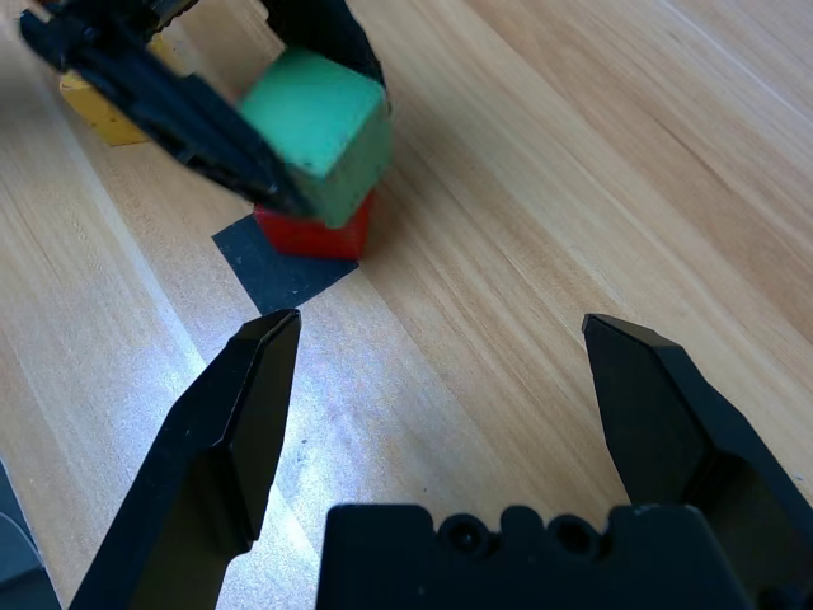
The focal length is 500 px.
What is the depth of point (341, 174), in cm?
16.5
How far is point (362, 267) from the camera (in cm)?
22.8
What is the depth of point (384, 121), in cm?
17.7
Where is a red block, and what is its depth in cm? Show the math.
Position in the image: (315, 234)
Endpoints: (268, 239), (367, 225)
Apparent size = √((367 - 268)² + (239 - 225)²) = 100 px
Real size ≈ 4.3 cm
Distance = focal length × real size / apparent size = 500 × 4.3 / 100 = 21.5 cm
